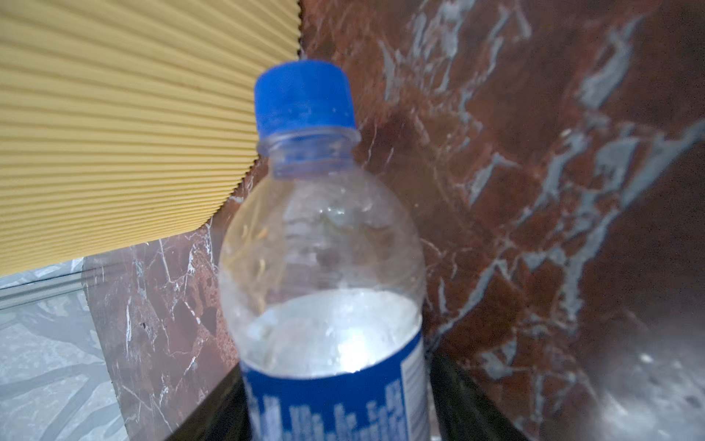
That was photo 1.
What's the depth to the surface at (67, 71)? 62 millimeters.
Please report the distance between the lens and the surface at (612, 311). 66 millimeters.
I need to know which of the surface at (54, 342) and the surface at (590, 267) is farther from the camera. The surface at (54, 342).
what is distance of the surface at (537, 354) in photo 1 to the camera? 77 millimeters.
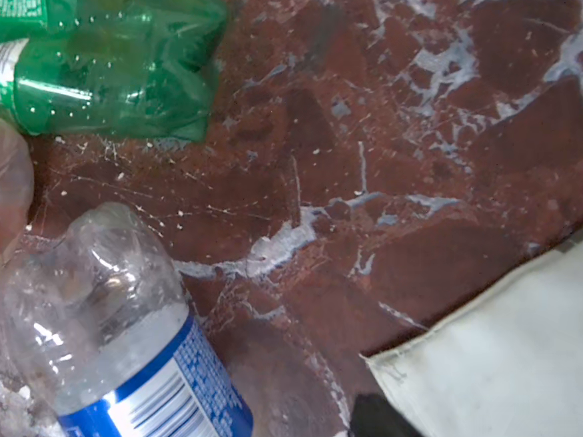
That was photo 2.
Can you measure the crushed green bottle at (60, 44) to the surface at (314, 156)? 113 millimeters.
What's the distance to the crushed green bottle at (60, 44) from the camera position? 133 millimeters.
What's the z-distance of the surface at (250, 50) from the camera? 192 millimeters.
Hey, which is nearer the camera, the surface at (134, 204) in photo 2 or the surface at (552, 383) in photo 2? The surface at (134, 204) in photo 2.
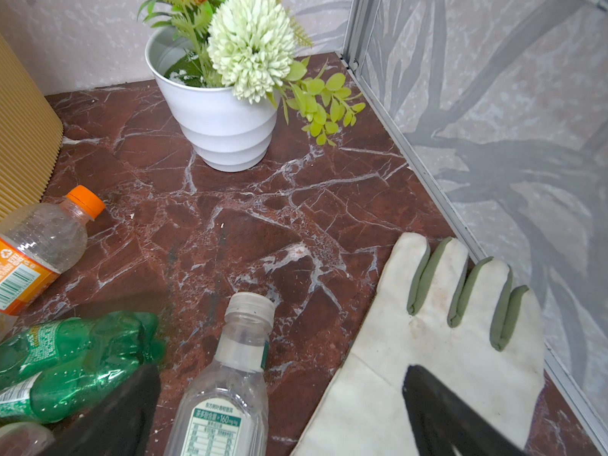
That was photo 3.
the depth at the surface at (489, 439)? 65 millimeters.
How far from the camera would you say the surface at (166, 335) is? 217 millimeters.
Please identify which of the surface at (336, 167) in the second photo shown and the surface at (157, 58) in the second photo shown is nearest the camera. The surface at (157, 58) in the second photo shown.
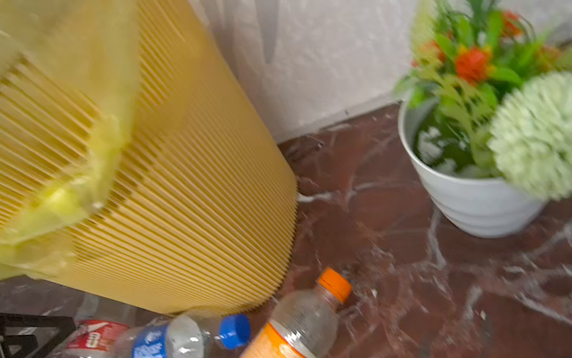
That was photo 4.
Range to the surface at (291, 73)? 495 millimeters.
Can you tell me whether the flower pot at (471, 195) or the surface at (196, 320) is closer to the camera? The flower pot at (471, 195).
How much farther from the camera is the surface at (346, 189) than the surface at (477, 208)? 175 millimeters.
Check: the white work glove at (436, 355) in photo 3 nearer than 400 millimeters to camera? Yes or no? Yes.
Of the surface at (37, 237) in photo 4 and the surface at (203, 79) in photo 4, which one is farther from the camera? The surface at (203, 79) in photo 4.
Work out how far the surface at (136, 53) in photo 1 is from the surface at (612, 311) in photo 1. 146 millimeters.
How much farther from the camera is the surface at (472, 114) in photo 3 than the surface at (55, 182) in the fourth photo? 110 millimeters.
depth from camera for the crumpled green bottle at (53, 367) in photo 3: 163 millimeters.
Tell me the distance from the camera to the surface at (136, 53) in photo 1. 70 millimeters.
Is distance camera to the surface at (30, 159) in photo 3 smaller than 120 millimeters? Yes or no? No.
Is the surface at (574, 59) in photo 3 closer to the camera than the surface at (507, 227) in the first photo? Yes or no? No.
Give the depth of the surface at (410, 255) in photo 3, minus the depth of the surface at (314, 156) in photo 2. 66 millimeters.
